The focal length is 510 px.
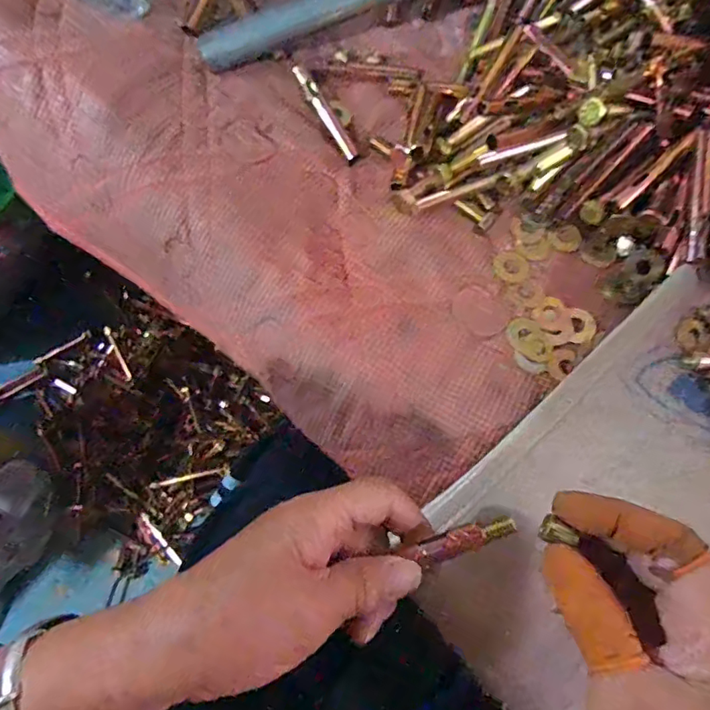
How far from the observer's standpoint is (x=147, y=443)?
724 mm

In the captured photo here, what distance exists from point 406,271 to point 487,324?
6.1 centimetres

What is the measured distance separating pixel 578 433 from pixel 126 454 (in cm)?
62.5

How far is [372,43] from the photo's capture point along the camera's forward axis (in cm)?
38.9

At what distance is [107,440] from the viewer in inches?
27.94

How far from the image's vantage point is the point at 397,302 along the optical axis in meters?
0.32

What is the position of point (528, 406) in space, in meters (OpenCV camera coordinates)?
(0.101, 0.030, 0.298)

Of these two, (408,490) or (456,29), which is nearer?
(408,490)

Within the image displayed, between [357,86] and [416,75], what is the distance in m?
0.05

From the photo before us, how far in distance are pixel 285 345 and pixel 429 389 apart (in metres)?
0.09

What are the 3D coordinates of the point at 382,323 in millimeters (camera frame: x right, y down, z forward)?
(17, -19, 310)

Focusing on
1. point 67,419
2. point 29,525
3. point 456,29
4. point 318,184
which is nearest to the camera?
point 318,184

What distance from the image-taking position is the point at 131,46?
361mm

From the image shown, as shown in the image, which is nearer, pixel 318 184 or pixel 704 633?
pixel 704 633

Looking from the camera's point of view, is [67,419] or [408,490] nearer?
[408,490]

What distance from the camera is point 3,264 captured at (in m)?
0.69

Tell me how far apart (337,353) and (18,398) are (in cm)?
65.8

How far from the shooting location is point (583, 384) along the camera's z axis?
0.29 meters

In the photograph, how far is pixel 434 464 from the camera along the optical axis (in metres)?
0.29

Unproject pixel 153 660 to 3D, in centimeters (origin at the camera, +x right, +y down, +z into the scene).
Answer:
(-7.1, 10.8, 18.0)

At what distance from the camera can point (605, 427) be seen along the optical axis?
0.29 metres

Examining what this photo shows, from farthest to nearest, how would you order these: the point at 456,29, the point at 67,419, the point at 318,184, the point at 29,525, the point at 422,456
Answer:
the point at 67,419
the point at 29,525
the point at 456,29
the point at 318,184
the point at 422,456

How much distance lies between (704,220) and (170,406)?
0.66 m
